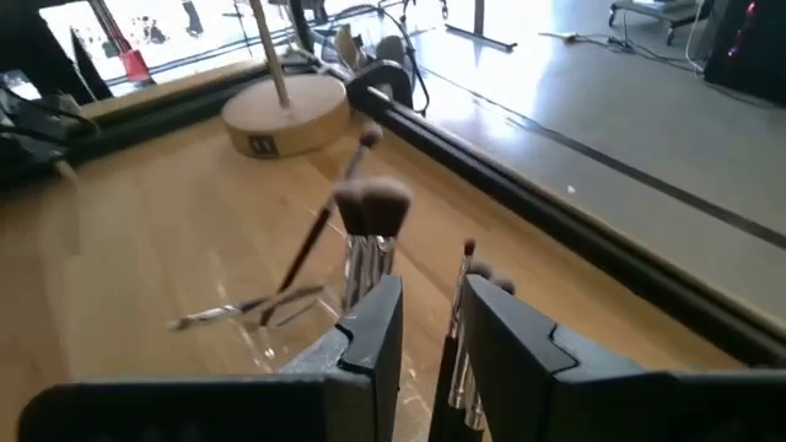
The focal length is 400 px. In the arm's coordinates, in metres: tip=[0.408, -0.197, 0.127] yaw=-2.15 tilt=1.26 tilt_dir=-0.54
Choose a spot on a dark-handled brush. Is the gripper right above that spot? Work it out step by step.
Dark-handled brush: pixel (446, 415)
Where the gripper would land: (448, 392)
Gap right in the image ~ -0.002 m
Gap up in the image ~ -0.005 m
Image right, in the arm's axes = (cos(yaw), sin(yaw)) = (cos(-2.15), sin(-2.15)) = (-0.547, -0.837)
Image up, in the arm's axes = (-sin(yaw), cos(yaw)) = (0.837, -0.547)
Move = gap right * image right + gap up * image up = -0.002 * (-0.547, -0.837) + (-0.005) * (0.837, -0.547) = (-0.003, 0.004) m
Goal = tip + move = (0.408, -0.197) + (-0.003, 0.004) = (0.405, -0.193) m
Length of the move = sqrt((-0.003)**2 + 0.004**2) = 0.005 m
Lined up (within 0.02 m)? 0.005 < 0.02, so yes
